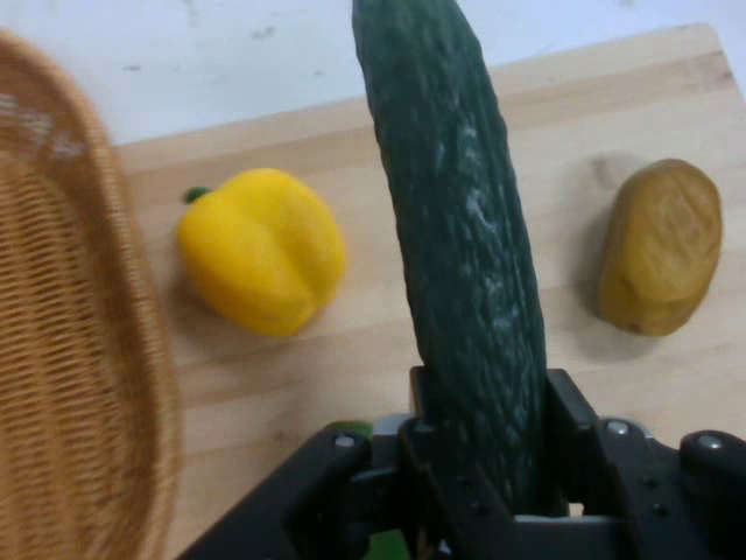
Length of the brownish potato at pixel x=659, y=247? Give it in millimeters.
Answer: 87 millimeters.
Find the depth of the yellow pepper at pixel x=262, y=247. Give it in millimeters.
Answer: 325 millimeters.
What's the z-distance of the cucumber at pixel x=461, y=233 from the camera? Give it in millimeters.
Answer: 151 millimeters.
